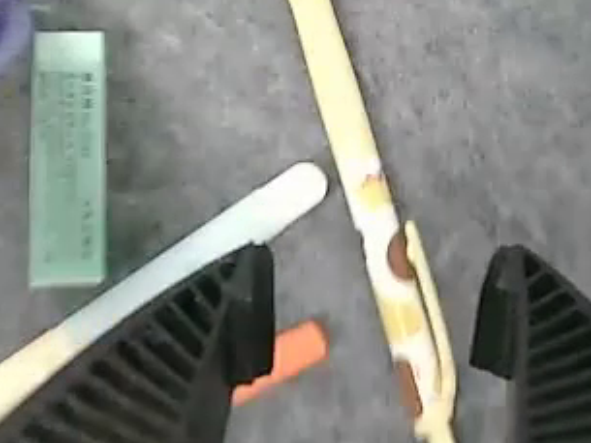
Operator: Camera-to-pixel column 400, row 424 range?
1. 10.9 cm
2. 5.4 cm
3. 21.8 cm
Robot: 3.
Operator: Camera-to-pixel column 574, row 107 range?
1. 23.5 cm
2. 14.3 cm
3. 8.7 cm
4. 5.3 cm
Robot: 1.
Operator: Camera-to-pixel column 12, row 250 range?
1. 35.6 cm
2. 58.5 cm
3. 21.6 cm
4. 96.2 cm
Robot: 3.
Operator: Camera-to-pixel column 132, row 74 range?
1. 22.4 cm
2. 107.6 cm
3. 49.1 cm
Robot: 1.
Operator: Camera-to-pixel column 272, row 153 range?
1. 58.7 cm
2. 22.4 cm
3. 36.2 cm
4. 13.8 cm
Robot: 2.
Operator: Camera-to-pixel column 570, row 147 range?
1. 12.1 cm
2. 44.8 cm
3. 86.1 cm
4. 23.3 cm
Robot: 4.
